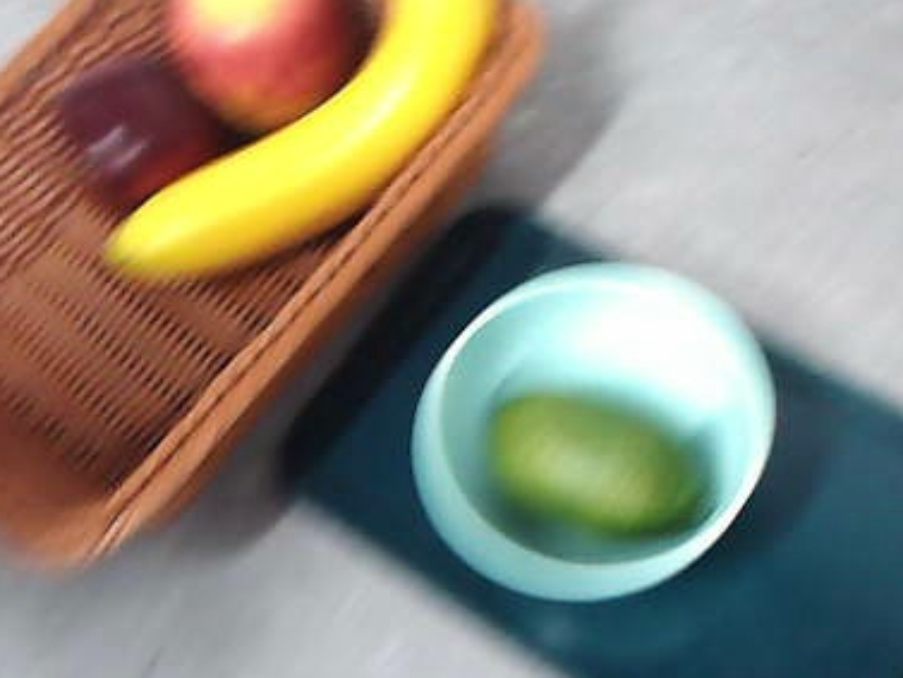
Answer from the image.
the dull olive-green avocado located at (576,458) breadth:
0.04m
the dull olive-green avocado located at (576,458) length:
0.08m
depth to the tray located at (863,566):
0.40m
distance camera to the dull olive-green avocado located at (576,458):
0.37m
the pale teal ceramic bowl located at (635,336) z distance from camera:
0.41m
